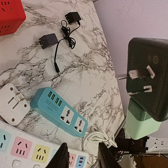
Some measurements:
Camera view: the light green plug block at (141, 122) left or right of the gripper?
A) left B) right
B
